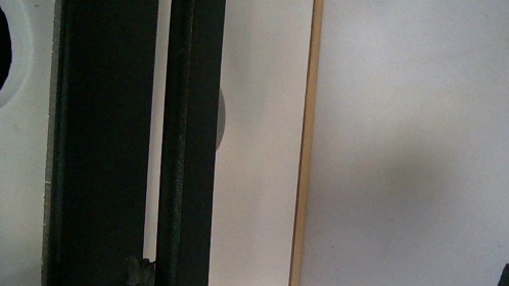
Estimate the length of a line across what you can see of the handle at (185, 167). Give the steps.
Physical size ~ 1.2 cm
Edge pixels: (162, 166), (213, 170)
Apparent size = sqrt((213 - 162)**2 + (170 - 166)**2) = 51 px
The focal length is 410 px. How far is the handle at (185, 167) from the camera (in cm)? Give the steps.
Depth = focal length * physical size / apparent size = 410 * 1.2 / 51 = 9.6 cm
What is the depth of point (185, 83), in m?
0.09
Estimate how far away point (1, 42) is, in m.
0.09
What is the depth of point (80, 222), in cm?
9.5
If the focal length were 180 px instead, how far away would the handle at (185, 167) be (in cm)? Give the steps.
Depth = focal length * physical size / apparent size = 180 * 1.2 / 51 = 4.2 cm
